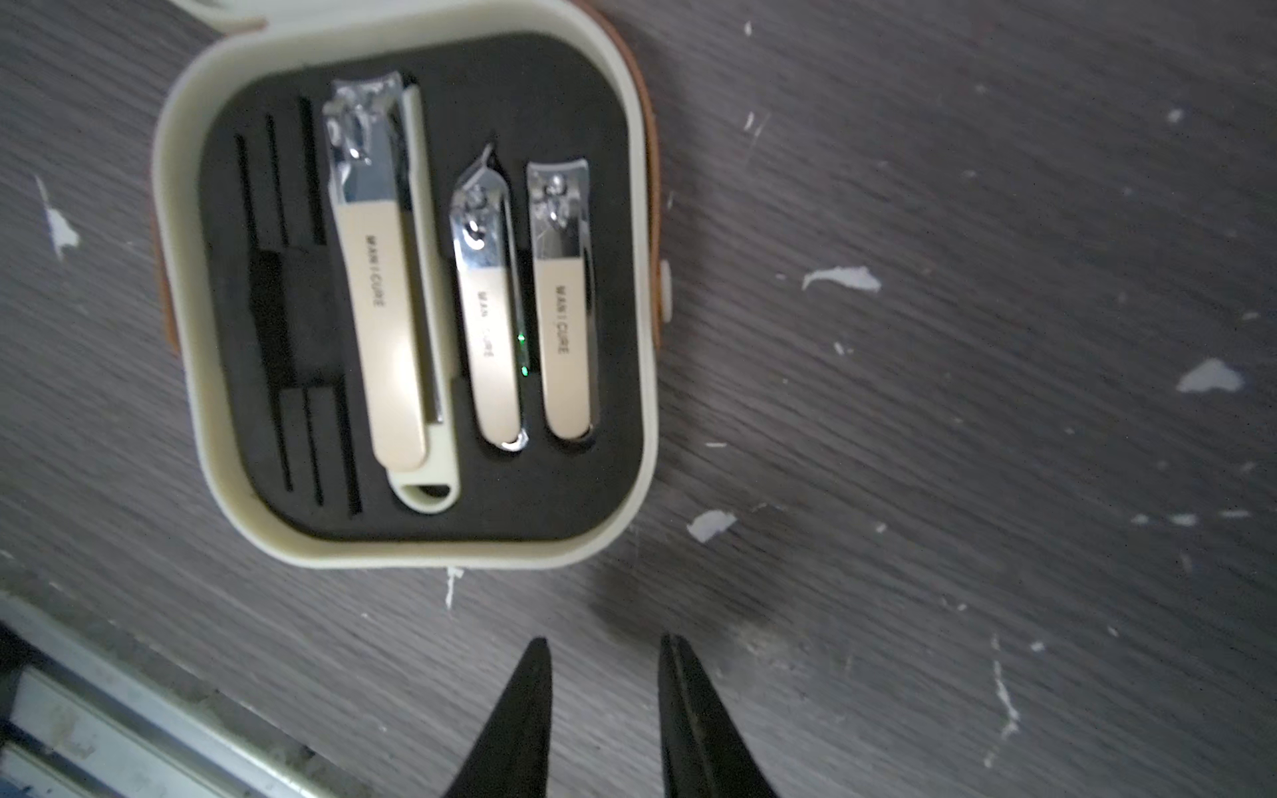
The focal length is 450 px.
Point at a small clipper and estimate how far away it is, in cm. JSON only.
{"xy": [556, 181], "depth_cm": 9.1}
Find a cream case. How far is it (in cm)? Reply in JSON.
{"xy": [521, 73], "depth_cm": 9.0}
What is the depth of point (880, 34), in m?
0.09
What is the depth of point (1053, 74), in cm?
8.8
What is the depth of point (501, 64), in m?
0.09
